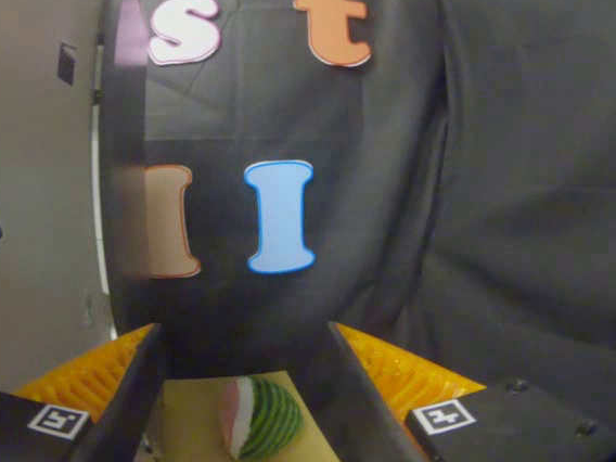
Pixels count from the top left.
Check: the surface at (253, 325) nearer than 0.3 meters to camera? -> No.
Is the distance from the camera to the surface at (488, 286) greater than the distance to the surface at (315, 313)? -> No.
Tell me the distance from the viewpoint to the surface at (156, 264). (Unit: m) -> 0.78 meters.
Which is the far one, the surface at (406, 3) or the surface at (290, 374)? -> The surface at (290, 374).
Please estimate how far the surface at (315, 313) lies from the surface at (406, 3). (Unit: m) -> 0.92 meters.
